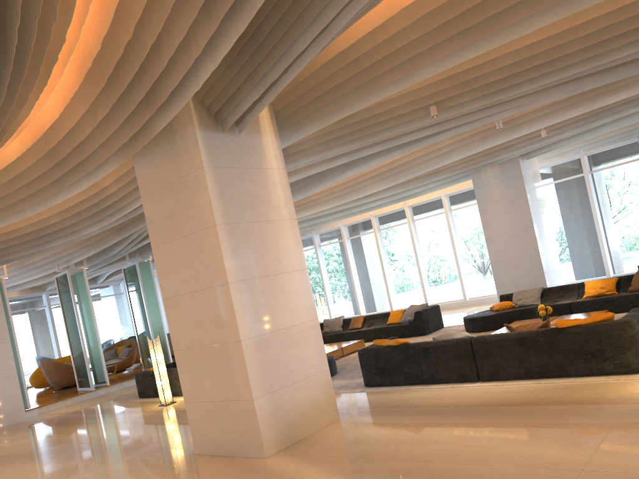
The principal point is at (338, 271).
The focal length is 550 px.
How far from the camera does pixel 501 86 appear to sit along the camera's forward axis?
22.9 feet

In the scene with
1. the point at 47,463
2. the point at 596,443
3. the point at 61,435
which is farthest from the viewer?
the point at 61,435

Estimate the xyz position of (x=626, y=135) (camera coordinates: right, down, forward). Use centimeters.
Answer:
(694, -328, 1335)

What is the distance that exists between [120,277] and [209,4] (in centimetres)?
1954

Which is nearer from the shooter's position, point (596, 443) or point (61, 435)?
point (596, 443)

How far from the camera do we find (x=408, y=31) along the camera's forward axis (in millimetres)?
5283

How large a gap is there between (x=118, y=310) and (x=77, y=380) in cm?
844

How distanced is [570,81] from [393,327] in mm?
6970

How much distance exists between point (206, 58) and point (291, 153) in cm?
394

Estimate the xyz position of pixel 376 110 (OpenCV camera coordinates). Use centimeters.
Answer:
(51, -217, 747)

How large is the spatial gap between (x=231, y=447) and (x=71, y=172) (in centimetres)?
399

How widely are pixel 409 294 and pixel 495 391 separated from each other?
12019 mm

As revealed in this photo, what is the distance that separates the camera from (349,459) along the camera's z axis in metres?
5.16

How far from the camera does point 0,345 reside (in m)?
12.7

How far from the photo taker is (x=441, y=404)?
21.0 feet

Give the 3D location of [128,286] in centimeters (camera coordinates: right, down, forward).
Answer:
(-629, 45, 1654)

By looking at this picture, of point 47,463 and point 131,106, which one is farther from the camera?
point 47,463

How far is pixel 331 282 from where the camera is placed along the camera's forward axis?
2046 cm

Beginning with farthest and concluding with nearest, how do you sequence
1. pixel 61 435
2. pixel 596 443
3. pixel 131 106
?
pixel 61 435 → pixel 131 106 → pixel 596 443

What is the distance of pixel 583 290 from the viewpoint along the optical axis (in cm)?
1083

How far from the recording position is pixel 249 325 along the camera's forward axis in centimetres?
591

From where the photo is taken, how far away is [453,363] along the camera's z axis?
23.6 ft

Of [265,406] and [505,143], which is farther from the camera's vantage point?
[505,143]
